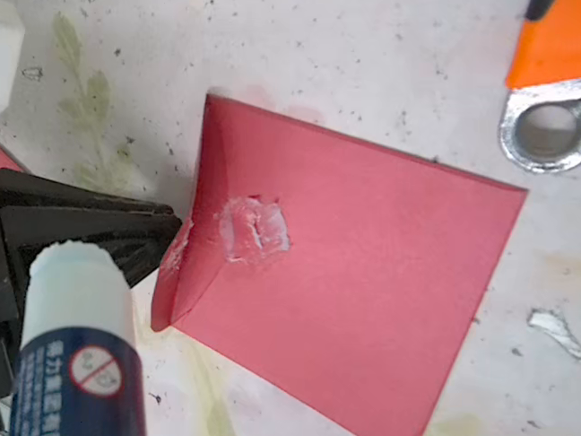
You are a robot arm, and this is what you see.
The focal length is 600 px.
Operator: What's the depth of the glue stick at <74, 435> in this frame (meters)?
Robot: 0.085
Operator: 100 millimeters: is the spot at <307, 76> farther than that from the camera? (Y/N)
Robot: Y
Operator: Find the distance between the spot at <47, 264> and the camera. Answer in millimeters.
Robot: 113
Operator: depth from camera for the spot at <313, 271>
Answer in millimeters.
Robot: 254
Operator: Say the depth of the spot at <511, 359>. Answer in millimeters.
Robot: 236
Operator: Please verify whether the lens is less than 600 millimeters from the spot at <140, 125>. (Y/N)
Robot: Y
